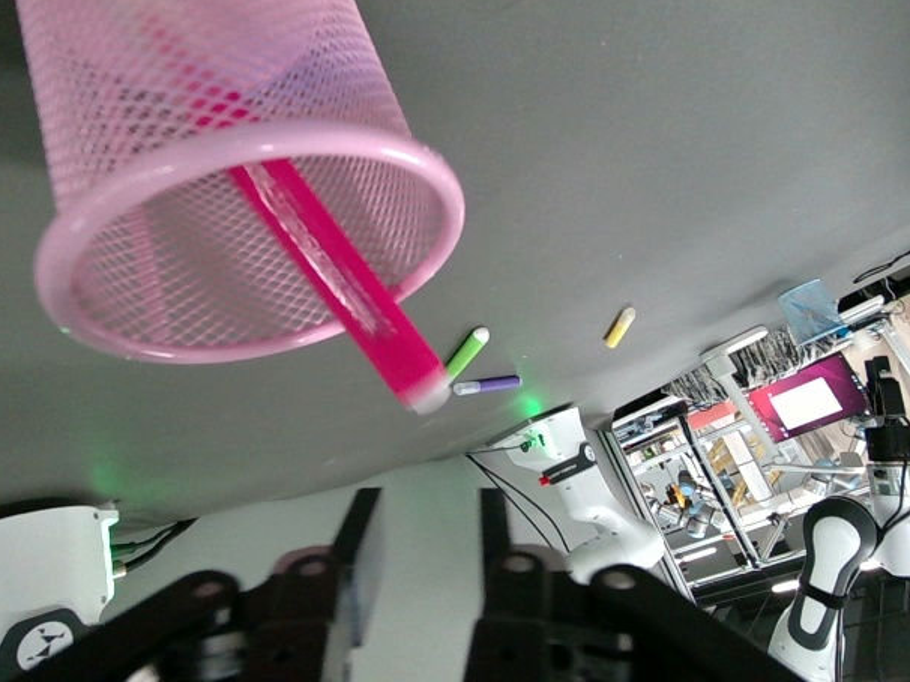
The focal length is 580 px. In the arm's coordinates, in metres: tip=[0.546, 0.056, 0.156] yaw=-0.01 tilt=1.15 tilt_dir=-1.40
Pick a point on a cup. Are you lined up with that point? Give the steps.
Cup: at (167, 96)
Going straight down, the gripper lands at: (278, 119)
Gap right in the image ≈ -0.010 m
Gap up in the image ≈ 0.097 m
Image right, in the arm's axes = (cos(yaw), sin(yaw)) = (cos(-0.01), sin(-0.01)) = (1.000, -0.010)
Image up, in the arm's axes = (-sin(yaw), cos(yaw)) = (0.010, 1.000)
Move = gap right * image right + gap up * image up = -0.010 * (1.000, -0.010) + 0.097 * (0.010, 1.000) = (-0.009, 0.097) m
Target = tip + move = (0.546, 0.056) + (-0.009, 0.097) = (0.537, 0.153) m
Length of the move = sqrt((-0.009)^2 + 0.097^2) = 0.097 m
Lined up (within 0.02 m)? 0.097 >= 0.02, so no
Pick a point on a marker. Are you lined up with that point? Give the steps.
Marker: at (338, 283)
Going straight down, the gripper lands at: (278, 119)
Gap right in the image ≈ 0.004 m
Gap up in the image ≈ 0.061 m (measured parallel to the ground, though from here the point appears below the landing spot)
Image right, in the arm's axes = (cos(yaw), sin(yaw)) = (cos(-0.01), sin(-0.01)) = (1.000, -0.010)
Image up, in the arm's axes = (-sin(yaw), cos(yaw)) = (0.010, 1.000)
Move = gap right * image right + gap up * image up = 0.004 * (1.000, -0.010) + 0.061 * (0.010, 1.000) = (0.005, 0.061) m
Target = tip + move = (0.546, 0.056) + (0.005, 0.061) = (0.551, 0.117) m
Length of the move = sqrt(0.005^2 + 0.061^2) = 0.061 m
Lined up (within 0.02 m)? 0.061 >= 0.02, so no
